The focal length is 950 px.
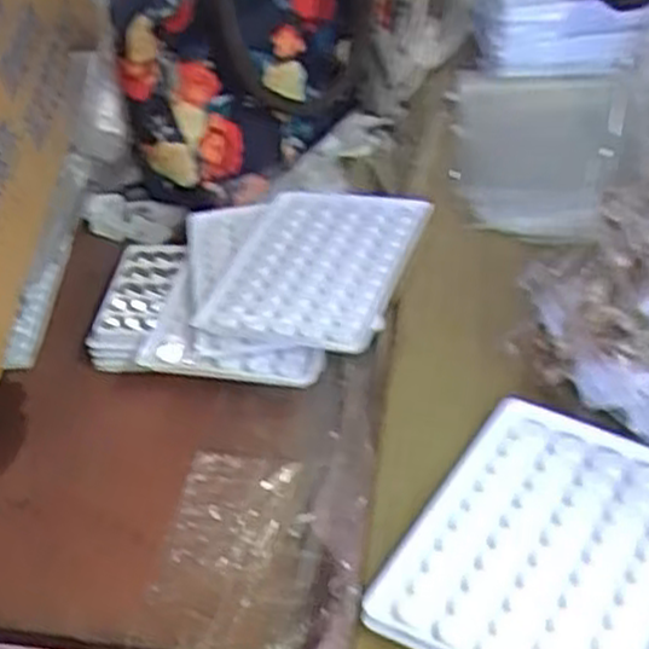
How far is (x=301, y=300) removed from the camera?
0.50 m

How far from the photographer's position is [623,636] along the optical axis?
32.8cm

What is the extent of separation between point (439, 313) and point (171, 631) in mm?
199

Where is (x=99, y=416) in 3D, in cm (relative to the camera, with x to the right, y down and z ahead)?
(-12.1, 4.9, 50.1)

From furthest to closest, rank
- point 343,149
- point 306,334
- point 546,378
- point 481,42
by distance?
point 481,42
point 343,149
point 306,334
point 546,378

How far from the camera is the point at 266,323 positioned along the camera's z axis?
0.48m

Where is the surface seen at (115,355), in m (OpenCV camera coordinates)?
(-0.114, 0.017, 0.511)

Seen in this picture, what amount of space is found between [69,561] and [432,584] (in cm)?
17.5

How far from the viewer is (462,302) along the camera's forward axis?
0.47 metres

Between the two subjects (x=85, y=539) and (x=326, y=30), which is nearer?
(x=85, y=539)

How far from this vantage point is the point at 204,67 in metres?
0.57

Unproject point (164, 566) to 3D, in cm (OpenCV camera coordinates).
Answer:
(-7.1, 10.9, 41.7)

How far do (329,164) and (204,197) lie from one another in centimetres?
10.1

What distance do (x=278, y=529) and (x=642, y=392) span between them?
0.16 m

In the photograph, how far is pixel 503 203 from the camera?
54.6cm

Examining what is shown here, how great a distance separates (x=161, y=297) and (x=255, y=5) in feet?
0.64

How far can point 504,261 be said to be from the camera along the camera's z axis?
1.609ft

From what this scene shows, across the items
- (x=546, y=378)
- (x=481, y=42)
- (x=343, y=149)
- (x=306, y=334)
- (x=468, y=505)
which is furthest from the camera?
(x=481, y=42)

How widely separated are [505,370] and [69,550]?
217 millimetres

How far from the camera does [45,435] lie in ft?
1.60

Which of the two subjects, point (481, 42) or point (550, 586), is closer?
point (550, 586)

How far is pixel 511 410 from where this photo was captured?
41.0 cm

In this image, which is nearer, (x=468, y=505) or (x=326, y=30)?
(x=468, y=505)
